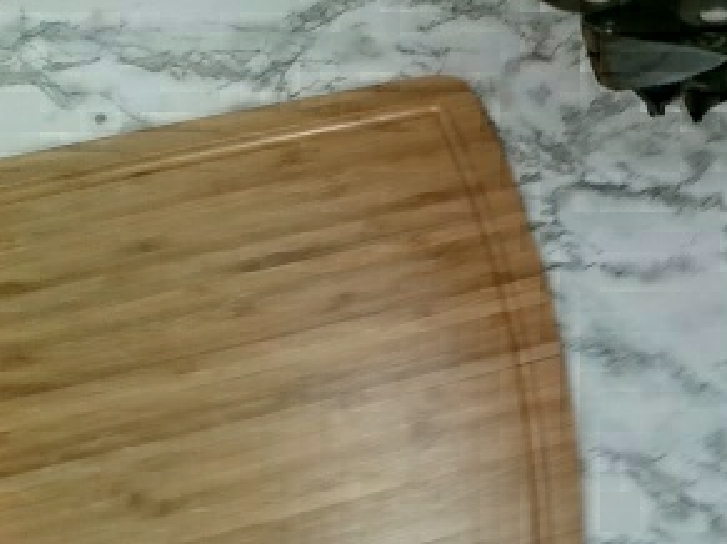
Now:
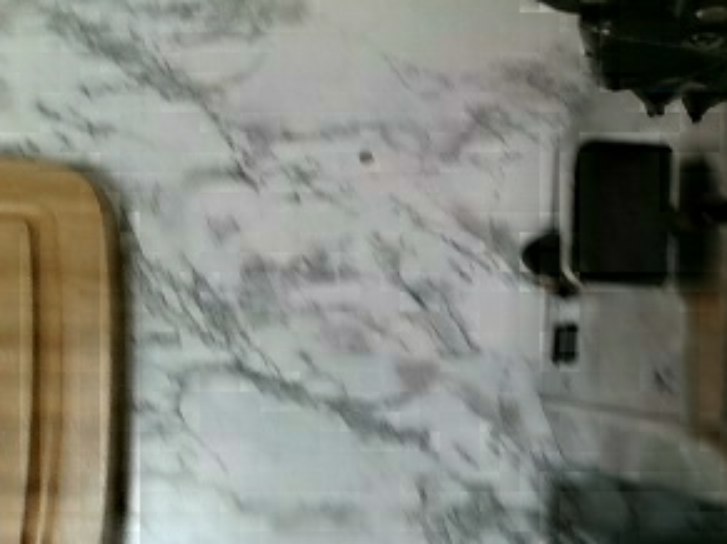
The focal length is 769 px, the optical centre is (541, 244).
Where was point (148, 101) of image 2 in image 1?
[462, 23]
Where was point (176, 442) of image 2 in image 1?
[563, 243]
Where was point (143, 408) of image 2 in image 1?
[536, 225]
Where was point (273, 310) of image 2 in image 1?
[591, 140]
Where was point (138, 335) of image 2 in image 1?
[515, 178]
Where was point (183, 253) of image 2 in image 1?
[521, 118]
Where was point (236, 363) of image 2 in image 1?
[581, 180]
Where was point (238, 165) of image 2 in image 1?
[533, 50]
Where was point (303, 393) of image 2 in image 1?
[630, 189]
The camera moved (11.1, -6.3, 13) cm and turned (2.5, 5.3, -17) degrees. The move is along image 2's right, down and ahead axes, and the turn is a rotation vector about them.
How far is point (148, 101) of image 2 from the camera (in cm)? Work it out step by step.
In image 1: (462, 23)
Lens distortion: small
Corrected for the turn = (462, 23) rotated by (-2.5, -5.3, 17) degrees = (455, 33)
Shift in x = 455 − 148 = 307 px
Pixels from centre = 455 − 541 = -86 px
Depth = (focal length × move right − pixels from centre × move ahead) ÷ shift = (769 × 11.1 − (-86) × 13) ÷ 307 = (8535.9 − (-1118)) ÷ 307 = 9653.9 ÷ 307 = 31.4 cm
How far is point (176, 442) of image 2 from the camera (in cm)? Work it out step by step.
In image 1: (563, 243)
Lens distortion: small
Corrected for the turn = (563, 243) rotated by (-2.5, -5.3, 17) degrees = (487, 272)
Shift in x = 487 − 176 = 311 px
Pixels from centre = 487 − 541 = -54 px
Depth = (focal length × move right − pixels from centre × move ahead) ÷ shift = (769 × 11.1 − (-54) × 13) ÷ 311 = (8535.9 − (-702)) ÷ 311 = 9237.9 ÷ 311 = 29.7 cm
